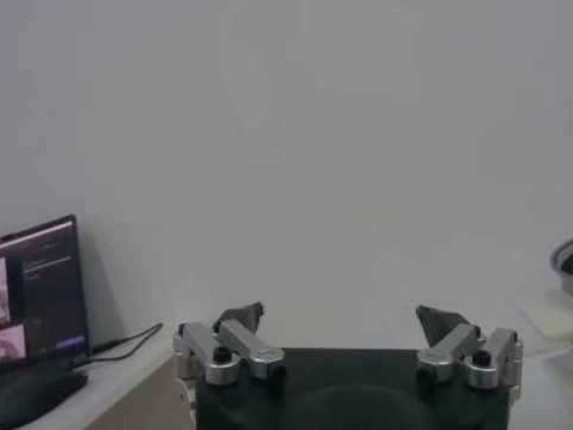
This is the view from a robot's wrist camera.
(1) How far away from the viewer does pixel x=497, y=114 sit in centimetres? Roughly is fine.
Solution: 60 centimetres
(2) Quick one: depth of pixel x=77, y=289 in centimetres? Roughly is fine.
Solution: 74 centimetres
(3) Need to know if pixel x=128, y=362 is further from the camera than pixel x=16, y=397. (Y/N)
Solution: Y
